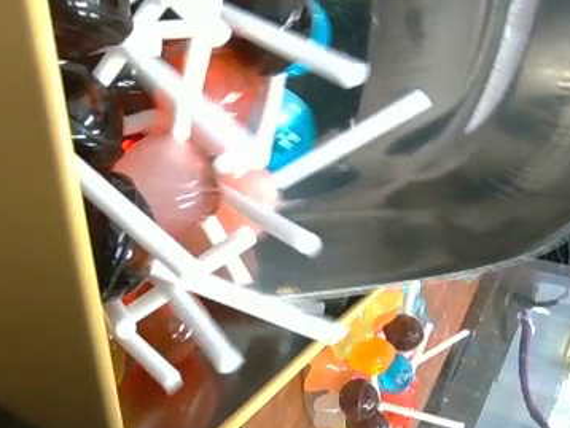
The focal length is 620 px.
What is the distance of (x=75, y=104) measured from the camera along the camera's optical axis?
3.04 inches

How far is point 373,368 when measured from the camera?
8.52 inches

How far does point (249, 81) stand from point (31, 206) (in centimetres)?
5.5

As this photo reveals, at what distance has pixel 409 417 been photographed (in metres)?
0.219

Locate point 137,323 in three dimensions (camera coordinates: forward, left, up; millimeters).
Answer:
(92, 22, -17)

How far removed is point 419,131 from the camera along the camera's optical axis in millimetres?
160

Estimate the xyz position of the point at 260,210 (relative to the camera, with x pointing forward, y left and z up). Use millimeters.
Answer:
(102, 4, 0)

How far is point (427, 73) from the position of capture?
16.4 centimetres

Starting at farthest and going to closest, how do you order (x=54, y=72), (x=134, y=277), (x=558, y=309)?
(x=558, y=309) > (x=134, y=277) > (x=54, y=72)

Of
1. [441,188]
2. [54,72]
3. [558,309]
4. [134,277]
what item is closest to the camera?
[54,72]

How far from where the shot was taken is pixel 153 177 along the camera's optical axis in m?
0.092

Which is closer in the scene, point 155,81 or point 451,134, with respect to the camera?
point 155,81

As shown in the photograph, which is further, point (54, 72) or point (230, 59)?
point (230, 59)

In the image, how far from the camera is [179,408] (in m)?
0.089

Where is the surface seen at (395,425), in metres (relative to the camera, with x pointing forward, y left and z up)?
(0.223, -0.039, -0.076)

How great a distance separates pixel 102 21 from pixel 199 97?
21 millimetres

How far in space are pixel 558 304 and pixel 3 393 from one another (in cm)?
17.7

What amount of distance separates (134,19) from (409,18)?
3.74 inches

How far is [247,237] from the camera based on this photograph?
0.099 metres

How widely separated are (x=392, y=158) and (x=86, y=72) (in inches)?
3.45

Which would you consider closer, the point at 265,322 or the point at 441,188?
the point at 265,322

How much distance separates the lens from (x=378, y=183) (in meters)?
0.146
